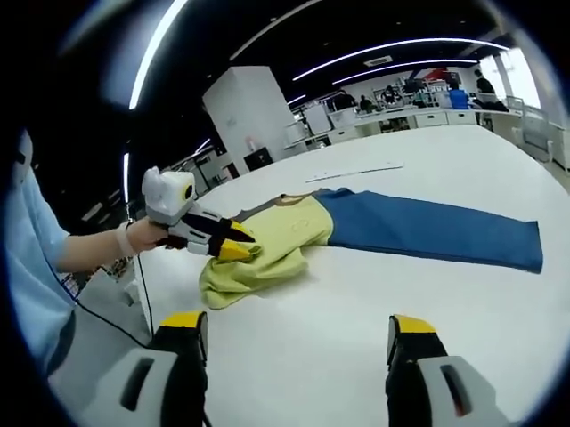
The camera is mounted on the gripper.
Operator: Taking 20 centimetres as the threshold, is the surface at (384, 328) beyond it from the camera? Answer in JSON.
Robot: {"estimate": false}
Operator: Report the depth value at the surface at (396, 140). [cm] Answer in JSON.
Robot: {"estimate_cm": 58.0}
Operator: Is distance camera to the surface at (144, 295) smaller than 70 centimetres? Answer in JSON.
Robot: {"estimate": true}
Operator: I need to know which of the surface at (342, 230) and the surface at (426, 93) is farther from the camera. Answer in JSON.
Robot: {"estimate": "surface at (426, 93)"}
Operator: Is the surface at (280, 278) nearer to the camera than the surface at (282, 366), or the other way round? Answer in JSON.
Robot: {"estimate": "surface at (282, 366)"}
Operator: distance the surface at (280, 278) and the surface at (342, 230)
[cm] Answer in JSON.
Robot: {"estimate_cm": 11.0}
